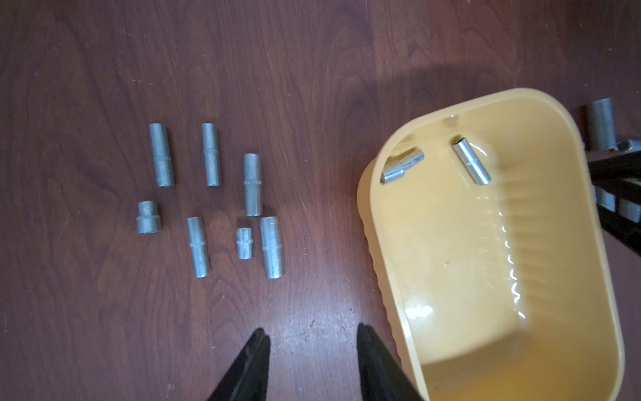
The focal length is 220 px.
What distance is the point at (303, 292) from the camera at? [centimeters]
20.5
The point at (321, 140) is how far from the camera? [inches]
8.1
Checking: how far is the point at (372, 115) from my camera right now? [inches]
8.3
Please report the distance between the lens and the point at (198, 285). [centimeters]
19.3
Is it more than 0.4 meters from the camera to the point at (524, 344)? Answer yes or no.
No.
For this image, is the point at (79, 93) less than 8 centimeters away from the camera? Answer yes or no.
No.
